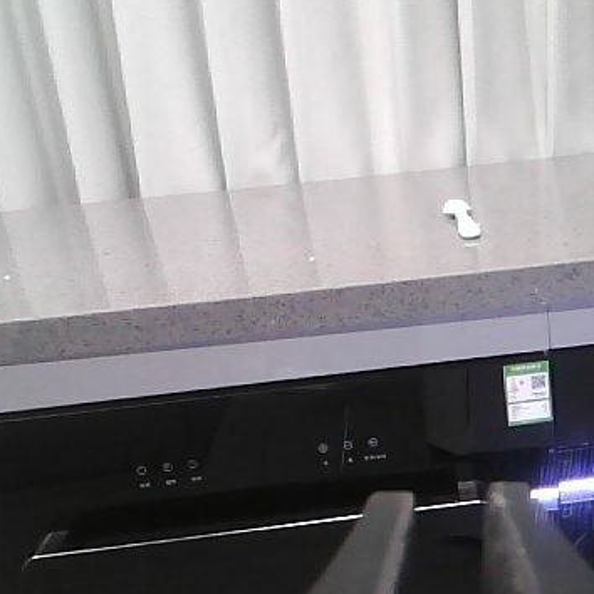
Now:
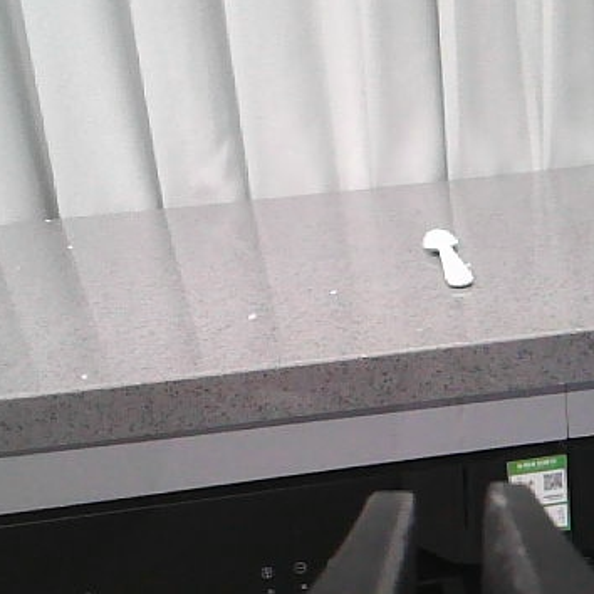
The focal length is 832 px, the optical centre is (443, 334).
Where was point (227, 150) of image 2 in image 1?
[280, 141]
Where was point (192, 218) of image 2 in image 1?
[250, 197]
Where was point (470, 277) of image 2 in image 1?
[479, 232]
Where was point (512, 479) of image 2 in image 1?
[507, 381]
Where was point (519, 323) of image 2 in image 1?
[512, 259]
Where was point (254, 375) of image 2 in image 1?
[316, 293]
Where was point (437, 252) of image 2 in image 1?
[453, 216]
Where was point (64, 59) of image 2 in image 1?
[148, 65]
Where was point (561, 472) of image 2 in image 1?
[544, 374]
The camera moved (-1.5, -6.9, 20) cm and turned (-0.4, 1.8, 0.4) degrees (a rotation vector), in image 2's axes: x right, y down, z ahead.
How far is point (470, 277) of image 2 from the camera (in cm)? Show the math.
In image 1: (479, 232)
Lens distortion: small
Without the rotation = (479, 232) rotated by (0.4, -1.8, -0.4) degrees = (452, 226)
Shift in y = 226 − 277 = -51 px
Pixels from centre = 226 − 334 = -108 px
Depth = (focal length × move down − pixels from centre × move ahead) / shift = (832 × (-6.9) − (-108) × 20) / (-51) = (-5740.8 − (-2160)) / (-51) = -3580.8 / (-51) = 70.2 cm
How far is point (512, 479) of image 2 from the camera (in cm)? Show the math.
In image 1: (507, 381)
Lens distortion: small
Without the rotation = (507, 381) rotated by (0.4, -1.8, -0.4) degrees = (481, 375)
Shift in y = 375 − 479 = -104 px
Pixels from centre = 375 − 334 = 41 px
Depth = (focal length × move down − pixels from centre × move ahead) / shift = (832 × (-6.9) − 41 × 20) / (-104) = (-5740.8 − 820) / (-104) = -6560.8 / (-104) = 63.1 cm
